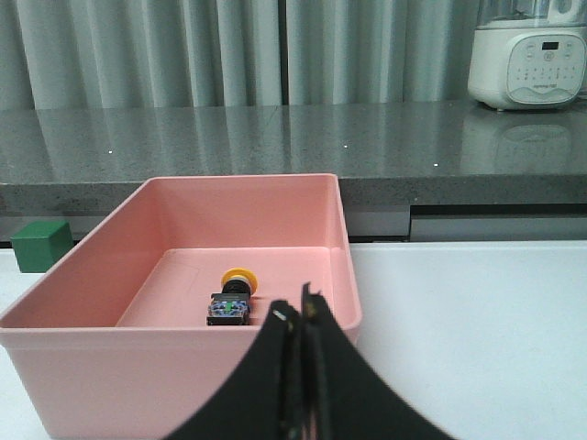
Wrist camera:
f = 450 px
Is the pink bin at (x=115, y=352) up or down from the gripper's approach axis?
down
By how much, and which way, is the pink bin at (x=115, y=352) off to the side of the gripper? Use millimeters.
116 to the left
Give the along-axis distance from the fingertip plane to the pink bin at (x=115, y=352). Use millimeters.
141
